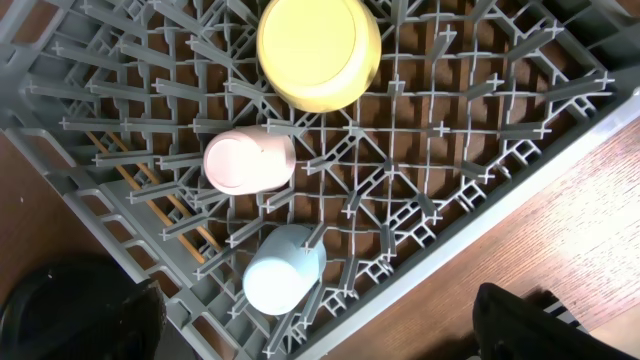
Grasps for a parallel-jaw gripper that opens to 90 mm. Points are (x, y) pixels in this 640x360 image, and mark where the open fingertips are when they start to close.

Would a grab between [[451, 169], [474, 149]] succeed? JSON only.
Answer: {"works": false, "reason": "misses"}

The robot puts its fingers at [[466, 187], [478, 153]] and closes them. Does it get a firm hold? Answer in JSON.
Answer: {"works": true}

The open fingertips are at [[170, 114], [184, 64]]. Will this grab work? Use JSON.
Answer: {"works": true}

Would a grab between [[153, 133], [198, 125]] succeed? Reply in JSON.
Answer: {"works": false, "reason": "misses"}

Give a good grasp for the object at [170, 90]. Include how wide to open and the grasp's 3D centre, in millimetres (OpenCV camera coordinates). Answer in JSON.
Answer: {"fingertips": [[174, 70], [179, 108]], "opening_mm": 39, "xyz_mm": [-149, -95, 343]}

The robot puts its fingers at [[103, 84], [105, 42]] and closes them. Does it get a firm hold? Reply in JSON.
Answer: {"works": false, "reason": "misses"}

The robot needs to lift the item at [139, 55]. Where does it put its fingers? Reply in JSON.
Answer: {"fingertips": [[143, 70], [149, 38]]}

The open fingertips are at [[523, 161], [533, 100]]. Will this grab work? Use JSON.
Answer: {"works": true}

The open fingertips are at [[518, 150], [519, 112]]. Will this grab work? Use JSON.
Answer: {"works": true}

